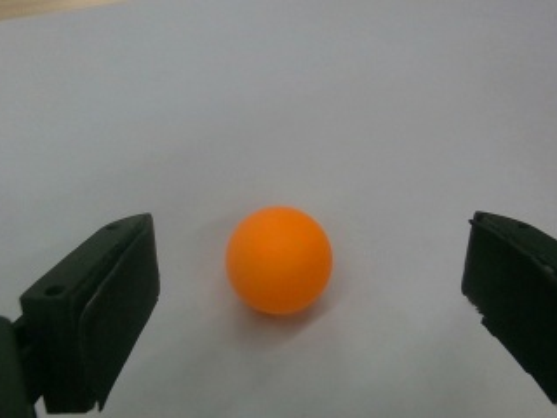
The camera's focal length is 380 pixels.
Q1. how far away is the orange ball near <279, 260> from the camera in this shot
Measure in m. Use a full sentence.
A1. The orange ball near <279, 260> lies at roughly 0.129 metres from the camera.

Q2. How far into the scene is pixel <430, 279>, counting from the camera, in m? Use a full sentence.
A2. Measured from the camera, pixel <430, 279> is 0.171 metres away.

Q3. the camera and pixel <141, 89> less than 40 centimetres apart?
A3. yes

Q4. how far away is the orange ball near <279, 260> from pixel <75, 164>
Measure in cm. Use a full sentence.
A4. In the real scene, pixel <75, 164> and the orange ball near <279, 260> are separated by 11.4 centimetres, point to point.

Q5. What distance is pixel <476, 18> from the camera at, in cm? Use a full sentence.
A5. The camera is separated from pixel <476, 18> by 31.4 centimetres.

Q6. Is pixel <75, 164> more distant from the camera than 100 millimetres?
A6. yes

